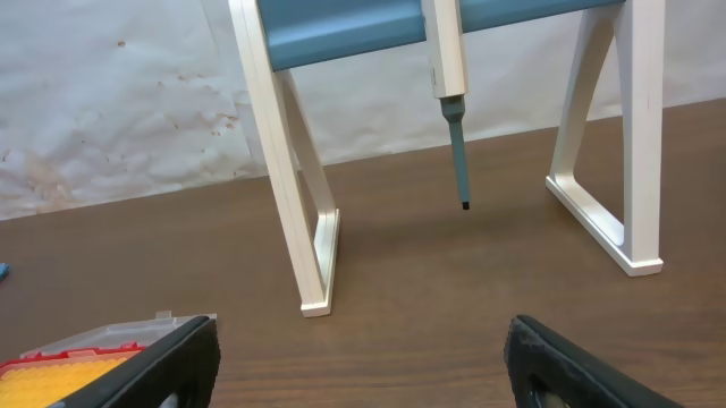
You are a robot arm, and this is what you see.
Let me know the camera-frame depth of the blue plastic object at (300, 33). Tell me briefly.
The blue plastic object at (300, 33) sits about 27.7 centimetres away.
